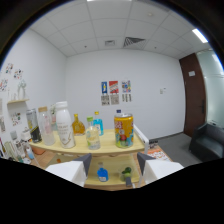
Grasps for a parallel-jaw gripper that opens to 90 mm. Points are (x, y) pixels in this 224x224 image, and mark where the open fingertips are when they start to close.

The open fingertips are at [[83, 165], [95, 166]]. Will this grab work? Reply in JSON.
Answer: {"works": false, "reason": "misses"}

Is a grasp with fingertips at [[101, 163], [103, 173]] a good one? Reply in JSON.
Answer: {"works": true}

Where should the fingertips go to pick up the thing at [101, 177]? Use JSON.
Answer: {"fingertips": [[94, 169], [108, 168]]}

